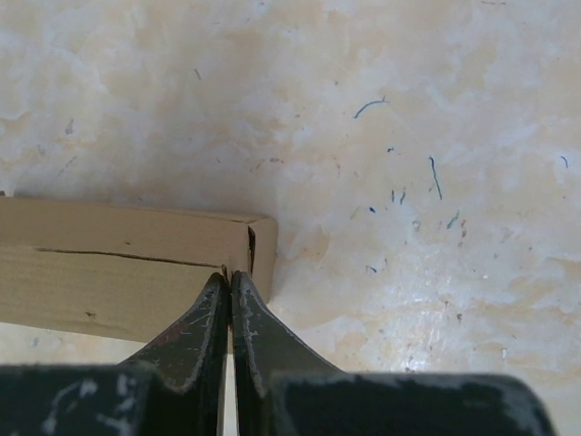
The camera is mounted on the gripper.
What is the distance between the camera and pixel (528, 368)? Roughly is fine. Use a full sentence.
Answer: From the viewpoint of this photo, pixel (528, 368) is 25 centimetres away.
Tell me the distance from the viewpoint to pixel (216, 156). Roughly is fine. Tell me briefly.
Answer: The camera is separated from pixel (216, 156) by 27 centimetres.
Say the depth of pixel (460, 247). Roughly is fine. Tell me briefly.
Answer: The scene depth at pixel (460, 247) is 26 centimetres.
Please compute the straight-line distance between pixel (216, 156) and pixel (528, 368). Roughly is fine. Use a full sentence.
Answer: The vector from pixel (216, 156) to pixel (528, 368) has a length of 21 centimetres.
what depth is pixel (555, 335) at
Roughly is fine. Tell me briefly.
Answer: Pixel (555, 335) appears at a camera distance of 25 centimetres.
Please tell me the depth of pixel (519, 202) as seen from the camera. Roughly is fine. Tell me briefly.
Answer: The depth of pixel (519, 202) is 25 centimetres.
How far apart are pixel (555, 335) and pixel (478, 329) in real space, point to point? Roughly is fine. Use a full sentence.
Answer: The actual distance between pixel (555, 335) and pixel (478, 329) is close to 4 centimetres.
